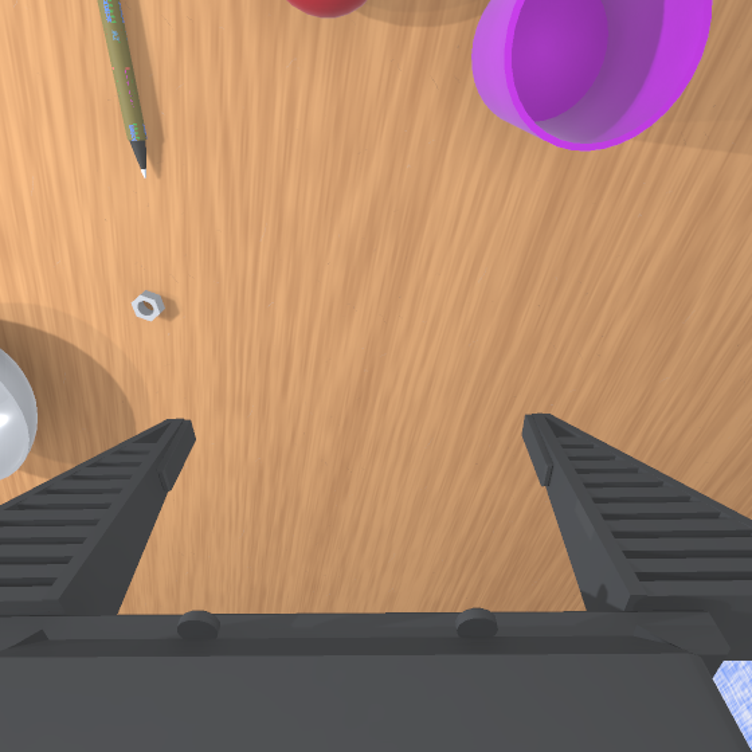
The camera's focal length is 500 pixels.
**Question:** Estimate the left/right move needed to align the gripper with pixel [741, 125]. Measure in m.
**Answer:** 0.230m to the right

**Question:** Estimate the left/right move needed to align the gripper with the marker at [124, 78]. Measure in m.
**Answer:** 0.149m to the left

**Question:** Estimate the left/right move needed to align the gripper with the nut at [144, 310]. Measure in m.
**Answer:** 0.178m to the left

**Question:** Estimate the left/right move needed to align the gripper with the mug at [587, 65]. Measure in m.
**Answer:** 0.127m to the right

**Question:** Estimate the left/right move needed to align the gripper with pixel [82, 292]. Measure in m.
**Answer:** 0.226m to the left

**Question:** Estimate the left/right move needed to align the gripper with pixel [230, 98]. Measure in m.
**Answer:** 0.089m to the left

